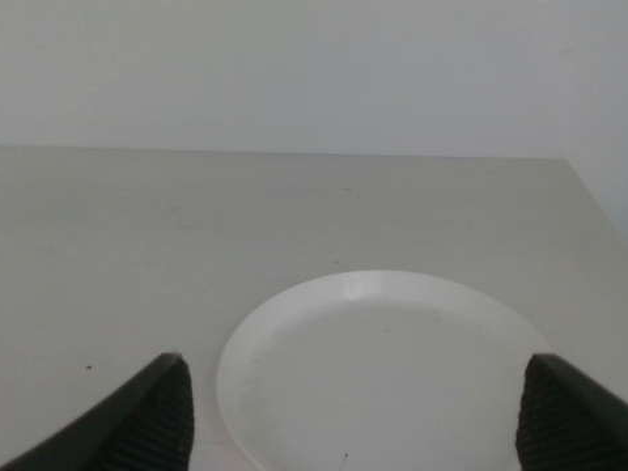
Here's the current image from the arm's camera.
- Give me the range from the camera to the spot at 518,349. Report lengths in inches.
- The spot at 518,349 sits about 14 inches away.
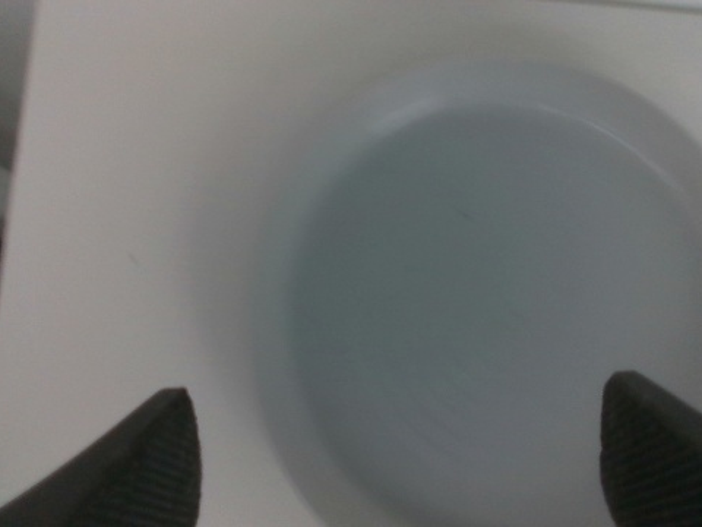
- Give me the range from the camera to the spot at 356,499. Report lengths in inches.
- The spot at 356,499 sits about 9 inches away.
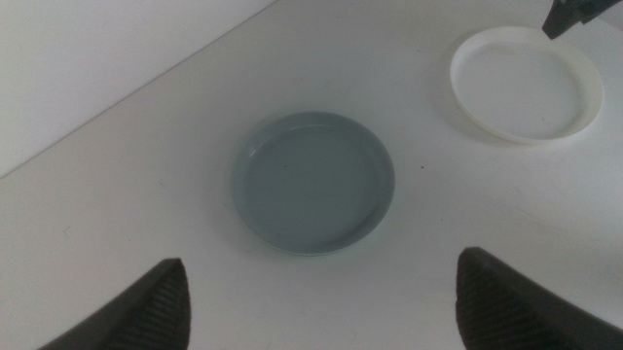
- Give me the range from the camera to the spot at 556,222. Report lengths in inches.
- The spot at 556,222 sits about 19 inches away.
